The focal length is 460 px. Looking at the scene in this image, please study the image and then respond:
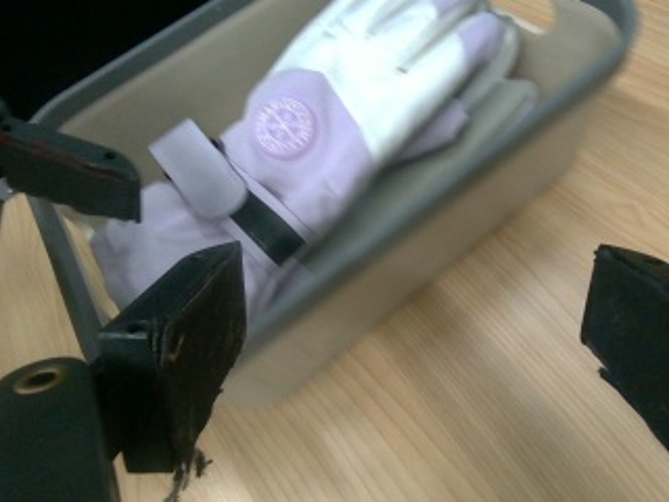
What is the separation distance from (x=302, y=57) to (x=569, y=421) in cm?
21.8

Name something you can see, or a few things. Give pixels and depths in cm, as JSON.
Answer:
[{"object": "bin wall", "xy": [429, 241], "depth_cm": 19.7}, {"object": "glove", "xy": [345, 126], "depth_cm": 21.6}]

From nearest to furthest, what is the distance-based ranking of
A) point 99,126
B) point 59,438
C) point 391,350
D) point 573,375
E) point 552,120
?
point 59,438
point 552,120
point 573,375
point 391,350
point 99,126

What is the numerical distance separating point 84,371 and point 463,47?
210mm

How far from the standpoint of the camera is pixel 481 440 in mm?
200

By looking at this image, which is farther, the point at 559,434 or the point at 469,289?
the point at 469,289

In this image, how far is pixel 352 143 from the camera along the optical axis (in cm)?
21.2

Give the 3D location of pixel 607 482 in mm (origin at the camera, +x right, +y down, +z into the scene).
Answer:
(113, 96, 179)

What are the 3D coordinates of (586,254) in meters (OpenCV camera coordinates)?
(0.132, 0.002, 0.228)

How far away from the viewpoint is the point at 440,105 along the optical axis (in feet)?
0.695

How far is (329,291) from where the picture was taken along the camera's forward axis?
0.537ft

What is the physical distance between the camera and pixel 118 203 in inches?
5.89

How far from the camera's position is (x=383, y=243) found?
16.4 cm

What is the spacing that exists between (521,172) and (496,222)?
1.53 inches

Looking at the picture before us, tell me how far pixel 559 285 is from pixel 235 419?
17.9 cm

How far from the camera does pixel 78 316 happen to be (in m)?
0.181

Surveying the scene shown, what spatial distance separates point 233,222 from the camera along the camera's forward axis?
206 millimetres

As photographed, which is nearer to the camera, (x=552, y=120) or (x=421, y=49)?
(x=552, y=120)
